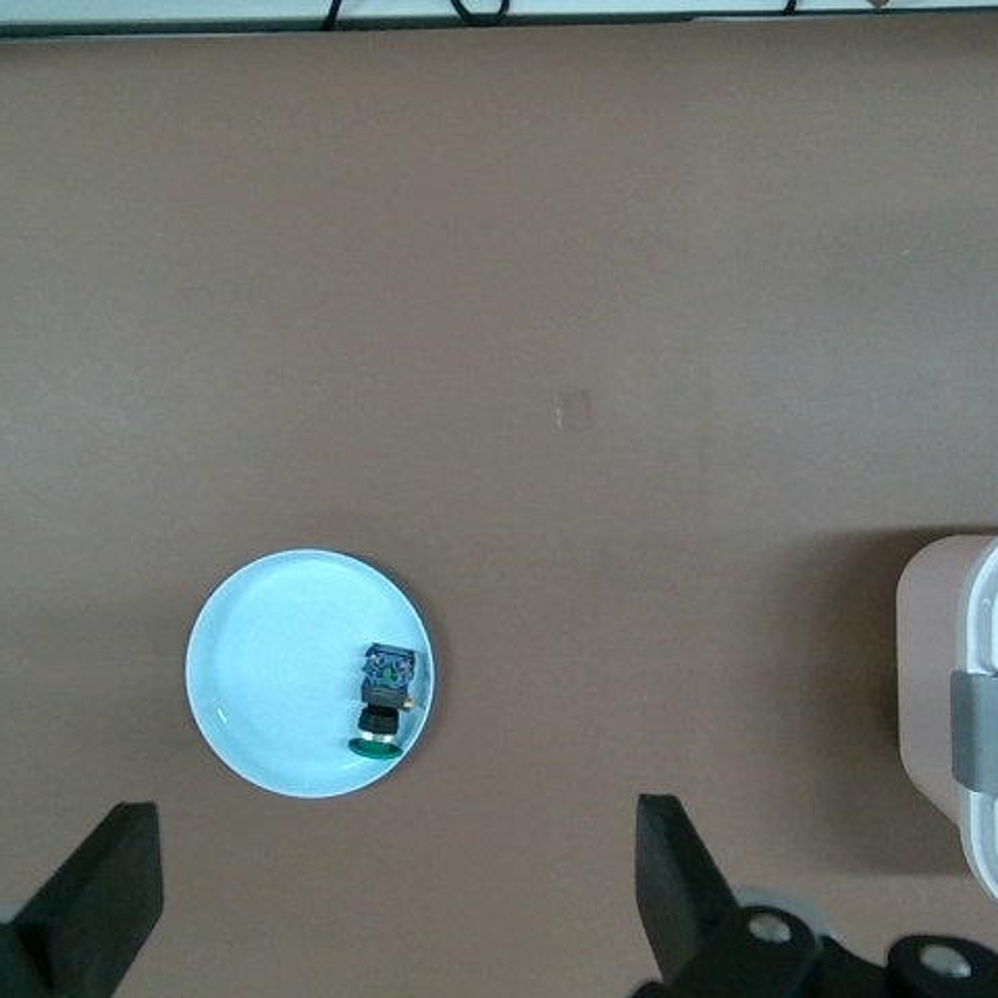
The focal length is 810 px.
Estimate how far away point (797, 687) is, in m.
0.59
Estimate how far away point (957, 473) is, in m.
0.58
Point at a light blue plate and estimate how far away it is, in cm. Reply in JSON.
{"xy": [267, 660], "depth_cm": 61.0}
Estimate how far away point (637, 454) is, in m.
0.59
